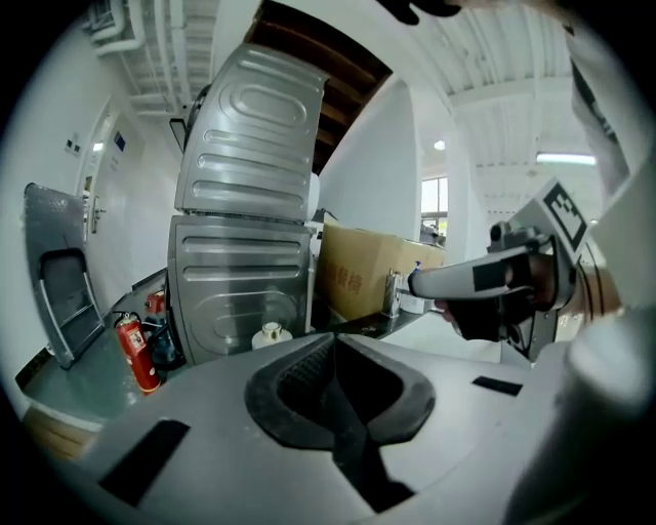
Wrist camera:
<question>Calculate the distance from the point at [243, 238] to the bottle at [272, 333]. (in cm)</question>
<answer>About 37.5 cm.</answer>
<question>Which has the larger depth value, the bottle at [272, 333] or the point at [243, 238]?</question>
<answer>The point at [243, 238].</answer>
<question>For this image, is the point at [188, 293] less than 90 cm away from the camera? Write 1 for yes and 0 for no.</question>
<answer>1</answer>
<question>Need the farther of the point at [279, 333] and the point at [352, 150] from the camera.</question>
<answer>The point at [352, 150].</answer>
<question>which one is more distant the point at [217, 307] or the point at [419, 312]</question>
<answer>The point at [419, 312].</answer>
<question>What's the depth to the point at [384, 314]? (in cm)</question>
<answer>About 51.8 cm.</answer>
<question>distance from the point at [188, 293] to the point at [279, 333]? (in cm)</question>
<answer>About 41.2 cm.</answer>
